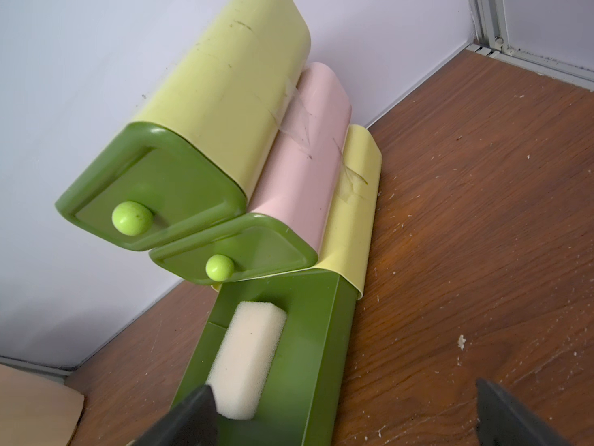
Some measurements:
Should the TCP slide left or right to align with the pale cream sponge?
1) left
2) right
1
How far past the fingertips, in the pointing direction, is the pale cream sponge?
1) 17 centimetres
2) 34 centimetres
3) 139 centimetres
4) 69 centimetres
1
